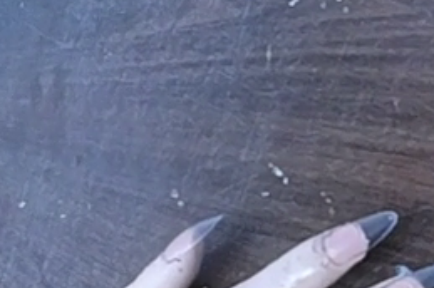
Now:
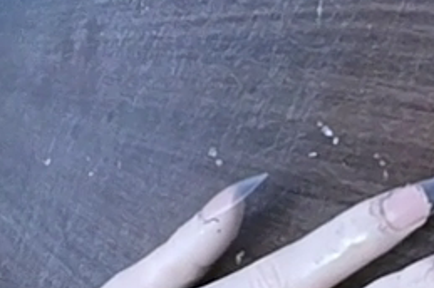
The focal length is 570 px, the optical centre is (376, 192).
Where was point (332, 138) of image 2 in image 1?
[282, 178]
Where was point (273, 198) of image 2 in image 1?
[230, 236]
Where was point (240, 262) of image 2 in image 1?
out of view
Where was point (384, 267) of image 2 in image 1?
out of view
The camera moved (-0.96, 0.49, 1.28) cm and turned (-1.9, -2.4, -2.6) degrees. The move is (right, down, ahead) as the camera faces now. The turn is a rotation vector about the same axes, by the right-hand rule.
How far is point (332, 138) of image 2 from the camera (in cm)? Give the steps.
Same point in image 1: (282, 178)
Lens distortion: small
With the camera's turn undone = (282, 178) rotated by (1.9, 2.4, 2.6) degrees = (307, 156)
Shift in x = 307 − 332 = -25 px
Pixels from centre = 307 − 376 = -69 px
Depth = (focal length × move right − pixels from centre × move ahead) / shift = (570 × (-0.96) − (-69) × 1.28) / (-25) = (-547.2 − (-88.32)) / (-25) = -458.88 / (-25) = 18.4 cm
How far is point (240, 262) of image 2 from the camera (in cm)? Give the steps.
Same point in image 1: out of view, so can't triangulate
Depth by eye ≈ 18.2 cm
